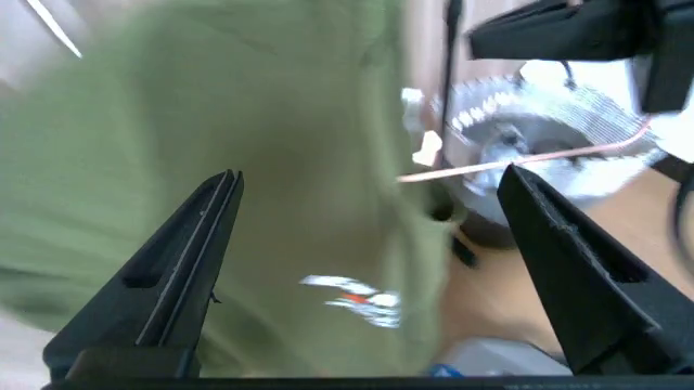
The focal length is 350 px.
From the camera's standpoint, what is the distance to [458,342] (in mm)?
1052

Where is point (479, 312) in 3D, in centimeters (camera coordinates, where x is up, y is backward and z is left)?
(-37.1, -109.3, -42.4)

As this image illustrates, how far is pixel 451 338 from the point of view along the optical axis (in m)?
1.057

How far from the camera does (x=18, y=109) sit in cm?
50.7

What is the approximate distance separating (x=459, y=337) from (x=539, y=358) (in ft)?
0.705

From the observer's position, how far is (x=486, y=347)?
1.009 m

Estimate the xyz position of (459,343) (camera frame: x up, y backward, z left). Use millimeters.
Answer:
(-448, -1043, -344)

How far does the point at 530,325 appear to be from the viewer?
1057mm

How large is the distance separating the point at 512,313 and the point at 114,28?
119.7 cm

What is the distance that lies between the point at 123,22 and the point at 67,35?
0.239 ft

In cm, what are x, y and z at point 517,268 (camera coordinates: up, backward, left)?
(-24.5, -115.1, -57.1)

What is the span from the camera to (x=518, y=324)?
1063 millimetres

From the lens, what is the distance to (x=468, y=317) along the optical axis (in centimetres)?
108.8

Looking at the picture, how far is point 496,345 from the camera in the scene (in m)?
1.010

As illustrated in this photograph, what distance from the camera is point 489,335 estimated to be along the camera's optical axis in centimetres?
105.8
